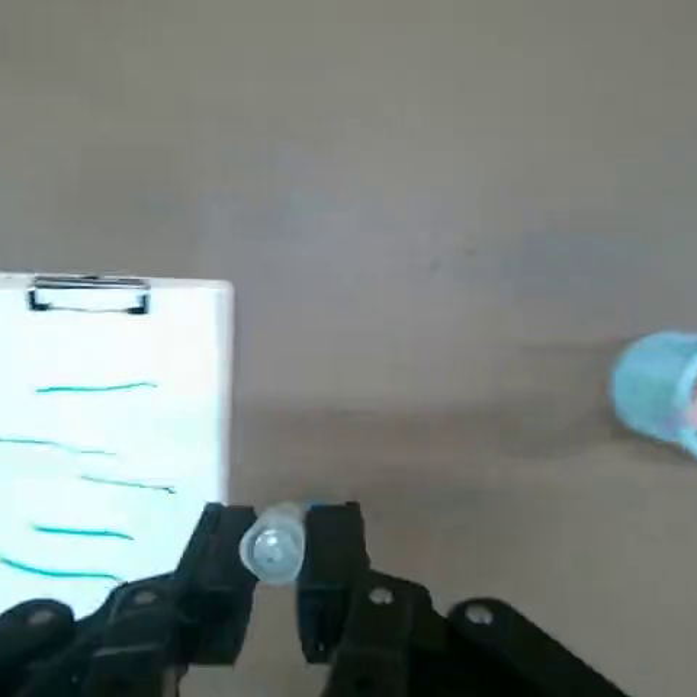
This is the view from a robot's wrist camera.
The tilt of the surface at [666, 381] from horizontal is 86 degrees.
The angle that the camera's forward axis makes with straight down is 3 degrees.
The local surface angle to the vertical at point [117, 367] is 89 degrees.
